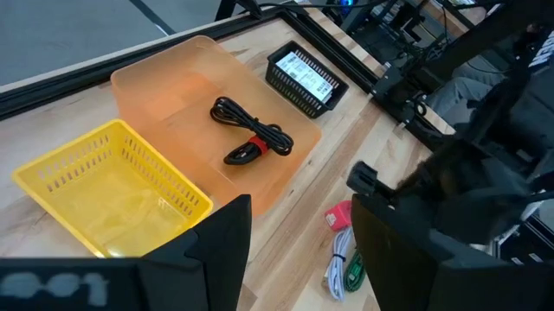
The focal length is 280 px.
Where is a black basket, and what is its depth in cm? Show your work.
Location: (286, 85)
Endpoints: (271, 54), (334, 106)
Size in pixels = √((334 − 271)² + (106 − 54)²) = 82 px
True size ≈ 15.6 cm
Depth = focal length × true size / size in pixels = 280 × 15.6 / 82 = 53.3 cm
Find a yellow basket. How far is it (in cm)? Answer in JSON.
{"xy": [106, 185], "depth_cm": 32.6}
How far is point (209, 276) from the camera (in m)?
0.061
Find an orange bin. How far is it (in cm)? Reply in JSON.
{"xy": [168, 87], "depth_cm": 44.1}
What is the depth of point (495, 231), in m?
0.263
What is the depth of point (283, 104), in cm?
45.8
